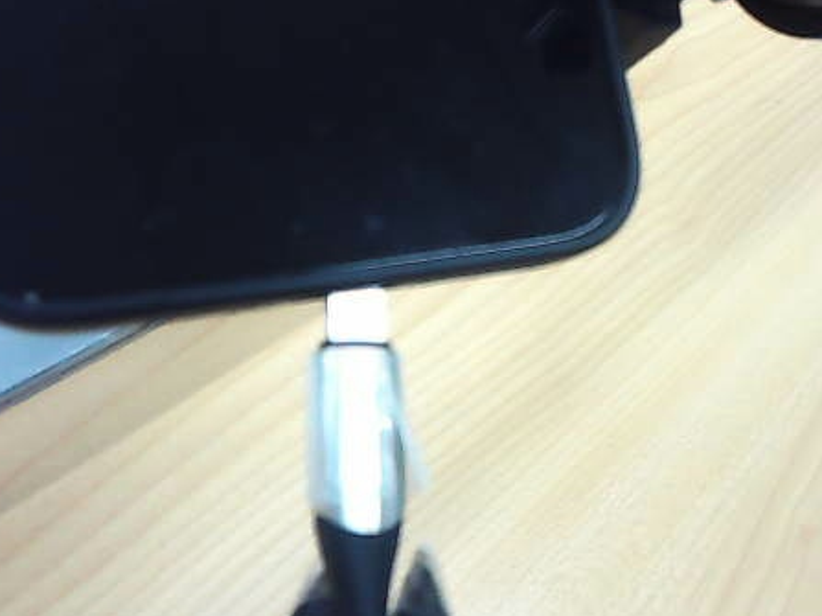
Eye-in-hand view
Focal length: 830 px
Q1. The gripper should point straight at the phone. How far must it move in each in-plane direction (centimetres)? Number only. Positive means right and down.
A1. -1.5, -5.4

Q2. By how much should the gripper move forward to bring its tips level with the phone (centimetres)? Number only.
A2. 2.2

